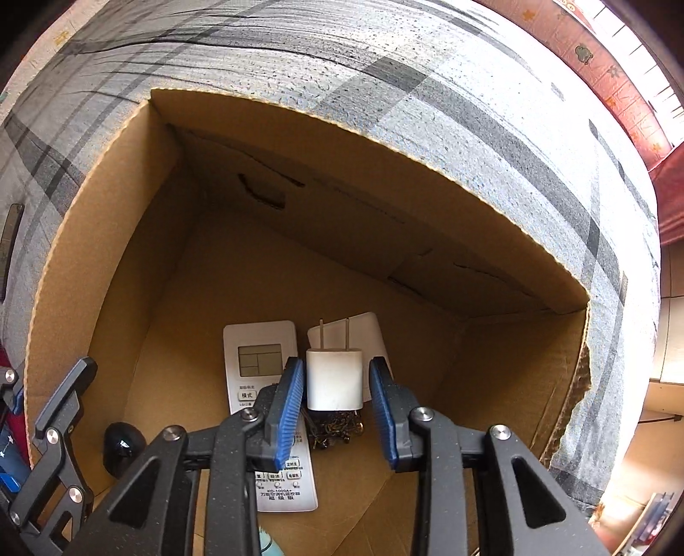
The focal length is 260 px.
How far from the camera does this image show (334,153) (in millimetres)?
78

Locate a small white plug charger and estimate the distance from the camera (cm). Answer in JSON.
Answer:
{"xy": [334, 376], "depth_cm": 11.7}

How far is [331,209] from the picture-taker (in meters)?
0.117

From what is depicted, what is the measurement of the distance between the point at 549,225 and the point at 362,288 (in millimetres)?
214

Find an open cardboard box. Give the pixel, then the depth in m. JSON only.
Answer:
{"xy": [299, 116], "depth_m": 0.068}

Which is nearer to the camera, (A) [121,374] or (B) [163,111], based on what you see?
(B) [163,111]

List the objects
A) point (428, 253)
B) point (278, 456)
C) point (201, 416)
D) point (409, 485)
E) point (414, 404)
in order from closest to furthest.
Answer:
point (278, 456) < point (414, 404) < point (428, 253) < point (409, 485) < point (201, 416)

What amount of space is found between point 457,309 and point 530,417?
97mm

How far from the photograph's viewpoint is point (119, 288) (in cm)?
10.9

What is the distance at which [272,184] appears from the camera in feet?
0.385

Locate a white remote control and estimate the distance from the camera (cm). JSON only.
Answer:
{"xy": [259, 355], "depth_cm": 15.4}

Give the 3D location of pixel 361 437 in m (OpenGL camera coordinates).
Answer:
(0.017, -0.098, -0.164)

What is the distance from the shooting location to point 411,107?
0.640 feet

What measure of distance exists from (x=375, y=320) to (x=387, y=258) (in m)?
0.036

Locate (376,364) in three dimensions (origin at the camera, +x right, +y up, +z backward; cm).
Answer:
(1.8, -3.1, -11.7)

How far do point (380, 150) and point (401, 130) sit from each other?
163mm

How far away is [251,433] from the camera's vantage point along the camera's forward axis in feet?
0.234

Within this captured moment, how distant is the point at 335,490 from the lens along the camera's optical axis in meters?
0.158

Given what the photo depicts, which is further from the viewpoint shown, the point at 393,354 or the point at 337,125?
the point at 393,354

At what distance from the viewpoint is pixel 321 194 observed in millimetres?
108

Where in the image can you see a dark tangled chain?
(337, 427)
